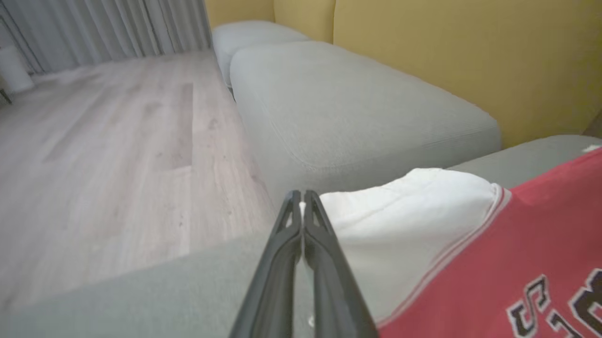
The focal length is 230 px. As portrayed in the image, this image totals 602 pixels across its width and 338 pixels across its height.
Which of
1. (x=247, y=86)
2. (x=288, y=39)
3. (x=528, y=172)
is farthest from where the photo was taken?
(x=288, y=39)

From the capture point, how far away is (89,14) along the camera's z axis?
7.607ft

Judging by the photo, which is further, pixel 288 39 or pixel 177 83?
pixel 177 83

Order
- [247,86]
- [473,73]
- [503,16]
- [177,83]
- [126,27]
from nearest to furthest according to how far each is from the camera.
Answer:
[503,16], [473,73], [247,86], [177,83], [126,27]

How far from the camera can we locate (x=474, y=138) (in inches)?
19.94

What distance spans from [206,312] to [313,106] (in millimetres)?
474

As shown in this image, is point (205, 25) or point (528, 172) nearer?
point (528, 172)

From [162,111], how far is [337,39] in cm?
114.5

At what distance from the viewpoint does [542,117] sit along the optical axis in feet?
1.709

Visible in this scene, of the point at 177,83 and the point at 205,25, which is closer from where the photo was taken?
the point at 177,83

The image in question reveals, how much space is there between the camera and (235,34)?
1.523 metres

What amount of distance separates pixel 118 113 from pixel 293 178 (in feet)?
5.199

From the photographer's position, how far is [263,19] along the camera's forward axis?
2134 mm

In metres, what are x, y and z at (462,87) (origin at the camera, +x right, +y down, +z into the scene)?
(0.475, -0.270, 0.659)

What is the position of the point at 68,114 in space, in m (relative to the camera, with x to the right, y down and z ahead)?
(-1.556, -0.431, 1.469)

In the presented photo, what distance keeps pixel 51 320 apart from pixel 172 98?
1.696 m

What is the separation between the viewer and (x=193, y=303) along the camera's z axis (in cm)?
21.4

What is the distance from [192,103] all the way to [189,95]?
0.175 metres

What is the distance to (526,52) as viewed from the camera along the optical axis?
499 mm

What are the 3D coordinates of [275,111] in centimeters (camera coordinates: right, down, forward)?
(-6.4, -17.4, 59.3)

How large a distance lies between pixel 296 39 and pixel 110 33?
2.579 m

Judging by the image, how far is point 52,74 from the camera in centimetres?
235.2

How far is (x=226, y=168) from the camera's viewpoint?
38.05 inches
